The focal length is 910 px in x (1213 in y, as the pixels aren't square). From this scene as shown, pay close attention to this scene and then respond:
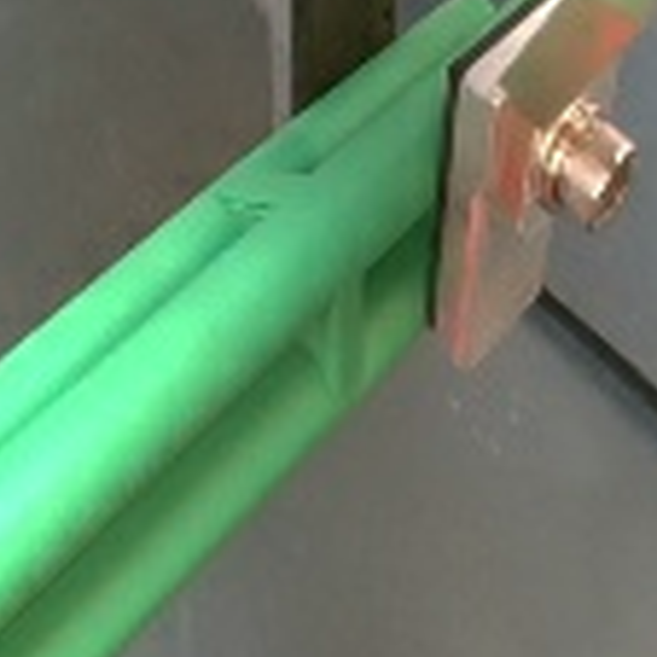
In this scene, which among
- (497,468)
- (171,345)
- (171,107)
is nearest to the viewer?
(171,345)

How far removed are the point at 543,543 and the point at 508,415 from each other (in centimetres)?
4.3

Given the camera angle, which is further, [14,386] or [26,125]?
[26,125]

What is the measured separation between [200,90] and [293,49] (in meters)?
0.241

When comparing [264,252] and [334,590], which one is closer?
[264,252]

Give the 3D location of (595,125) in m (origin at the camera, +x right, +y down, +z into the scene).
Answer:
(0.035, -0.020, 0.120)

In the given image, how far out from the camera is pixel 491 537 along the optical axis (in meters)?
0.333

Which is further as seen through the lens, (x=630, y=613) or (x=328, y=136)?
(x=630, y=613)

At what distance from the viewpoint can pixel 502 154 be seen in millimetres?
120

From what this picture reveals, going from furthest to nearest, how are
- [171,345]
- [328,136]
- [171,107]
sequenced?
[171,107] > [328,136] > [171,345]

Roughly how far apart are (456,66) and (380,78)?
2.2 cm

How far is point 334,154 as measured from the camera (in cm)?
13.0

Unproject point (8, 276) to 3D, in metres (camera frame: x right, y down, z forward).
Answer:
(-0.118, -0.014, 0.338)

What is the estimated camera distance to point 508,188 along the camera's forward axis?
12.2 cm

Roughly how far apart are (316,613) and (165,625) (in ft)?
0.175

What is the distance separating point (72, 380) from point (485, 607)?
0.763 ft

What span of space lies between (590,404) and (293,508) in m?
0.123

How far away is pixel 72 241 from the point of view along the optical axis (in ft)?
1.153

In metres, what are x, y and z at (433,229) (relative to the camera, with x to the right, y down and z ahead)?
(0.016, -0.011, 0.139)

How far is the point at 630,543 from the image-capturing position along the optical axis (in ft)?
1.096

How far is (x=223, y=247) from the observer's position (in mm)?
128

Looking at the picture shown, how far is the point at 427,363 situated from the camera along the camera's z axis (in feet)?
1.206

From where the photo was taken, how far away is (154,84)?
0.367 metres
